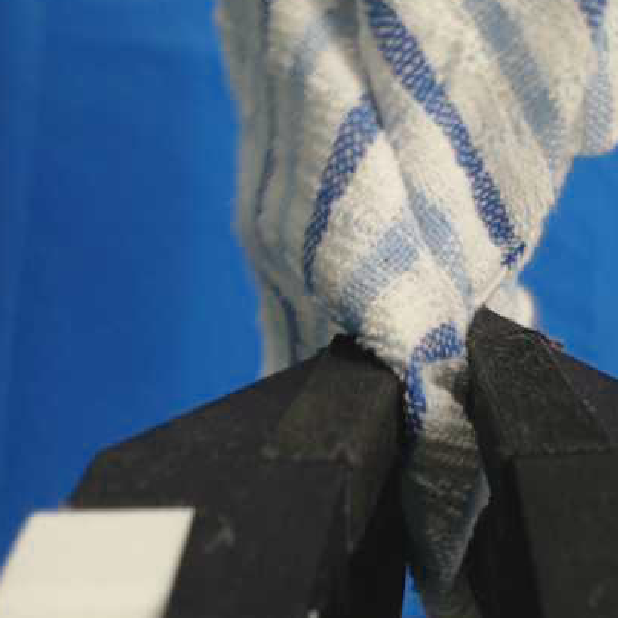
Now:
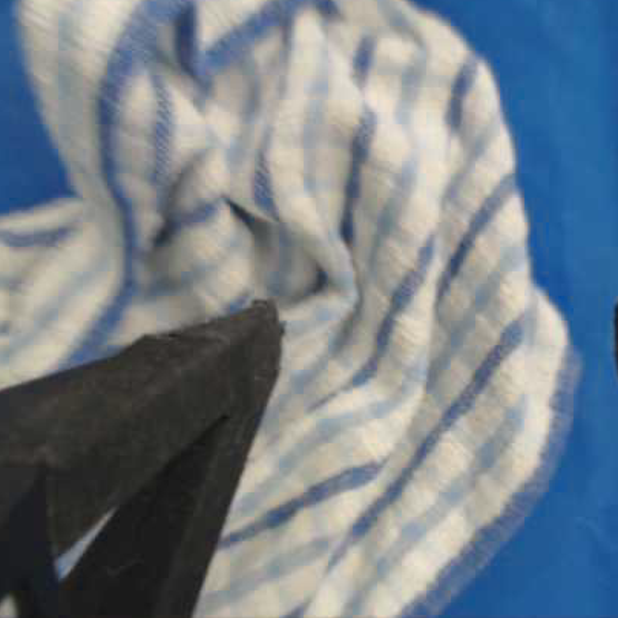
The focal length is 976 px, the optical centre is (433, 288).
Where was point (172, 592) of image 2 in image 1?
on the gripper
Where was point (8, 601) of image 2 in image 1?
on the gripper
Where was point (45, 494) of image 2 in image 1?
on the gripper
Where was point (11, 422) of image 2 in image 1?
on the gripper
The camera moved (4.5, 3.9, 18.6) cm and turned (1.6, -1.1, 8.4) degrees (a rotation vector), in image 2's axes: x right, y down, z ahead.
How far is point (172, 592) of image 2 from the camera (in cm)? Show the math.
Match in image 1: it moves with the camera, so can't triangulate
Depth by eye ~ 12.5 cm
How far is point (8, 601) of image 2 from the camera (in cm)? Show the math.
Match in image 1: it moves with the camera, so can't triangulate
Depth by eye ~ 8.8 cm
